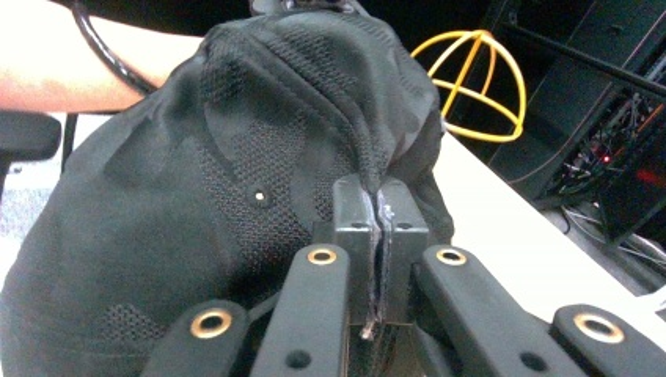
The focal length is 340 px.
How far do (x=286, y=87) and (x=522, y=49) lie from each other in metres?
1.68

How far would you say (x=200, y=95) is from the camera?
10.8 cm

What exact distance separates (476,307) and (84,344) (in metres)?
0.10

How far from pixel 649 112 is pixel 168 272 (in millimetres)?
2230

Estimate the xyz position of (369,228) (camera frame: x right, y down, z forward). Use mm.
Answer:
(9, 10, 83)

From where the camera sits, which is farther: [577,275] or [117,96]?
[577,275]

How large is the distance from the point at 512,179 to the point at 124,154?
177.0 centimetres

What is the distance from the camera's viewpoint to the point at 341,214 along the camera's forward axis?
0.09 metres

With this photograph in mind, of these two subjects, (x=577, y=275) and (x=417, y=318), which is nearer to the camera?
(x=417, y=318)

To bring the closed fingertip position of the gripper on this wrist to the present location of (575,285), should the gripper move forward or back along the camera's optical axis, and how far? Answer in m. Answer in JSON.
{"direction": "forward", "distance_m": 0.364}

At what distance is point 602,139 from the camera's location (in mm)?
1743

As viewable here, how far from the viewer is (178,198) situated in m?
0.10

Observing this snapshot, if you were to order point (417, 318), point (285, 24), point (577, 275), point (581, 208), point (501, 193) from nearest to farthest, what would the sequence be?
point (417, 318)
point (285, 24)
point (577, 275)
point (501, 193)
point (581, 208)

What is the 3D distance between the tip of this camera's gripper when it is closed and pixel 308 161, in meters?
0.02

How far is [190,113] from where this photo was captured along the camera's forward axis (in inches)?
4.38

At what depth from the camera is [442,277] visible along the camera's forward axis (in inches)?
2.65

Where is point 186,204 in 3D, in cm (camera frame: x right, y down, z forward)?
(-4.4, 0.5, 10.3)

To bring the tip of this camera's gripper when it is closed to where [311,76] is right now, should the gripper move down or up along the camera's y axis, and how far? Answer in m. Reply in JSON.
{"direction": "up", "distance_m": 0.042}

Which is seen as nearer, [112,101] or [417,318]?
[417,318]

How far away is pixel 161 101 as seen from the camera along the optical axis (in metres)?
0.12

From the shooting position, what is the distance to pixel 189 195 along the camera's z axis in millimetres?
104

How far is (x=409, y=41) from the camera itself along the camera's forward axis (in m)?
1.35

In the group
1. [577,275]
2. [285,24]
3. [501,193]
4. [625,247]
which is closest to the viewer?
[285,24]

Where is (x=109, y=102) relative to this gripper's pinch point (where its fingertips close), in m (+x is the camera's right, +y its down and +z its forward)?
(-0.230, -0.091, 0.223)

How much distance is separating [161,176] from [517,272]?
0.49 metres

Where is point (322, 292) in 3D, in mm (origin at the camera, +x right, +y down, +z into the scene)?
(-2, 19, 63)

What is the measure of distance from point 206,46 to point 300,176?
0.05 metres
